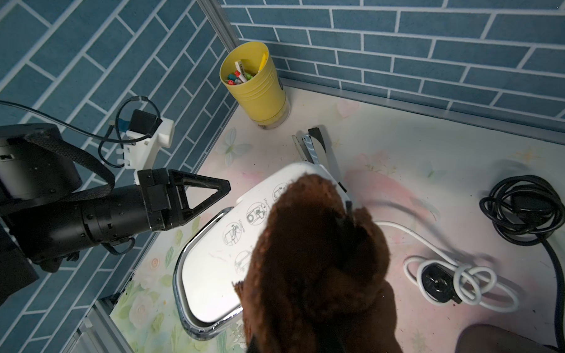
Where along the depth axis is the point at <258, 115>, counting from the camera in centimeters?

51.3

Using depth, how far is the point at <316, 40> from the point at <133, 305> in centimeters?

71.3

Which one is closer to the lens, the point at <51, 196> or the point at <167, 90>, in this image?

point at <51, 196>

Estimate, in the real 3D scene, the distance from the point at <167, 90> to the point at <151, 287>. (in centimeters)

44.1

So how far away from us is the point at <316, 40> in this picture in centimeters?

47.9

Could you check which is nearer to the camera, the point at <133, 305> or the point at <244, 86>?

point at <244, 86>

What distance is there between the point at <244, 86> and the point at <258, 115> in centimeters?

9.1

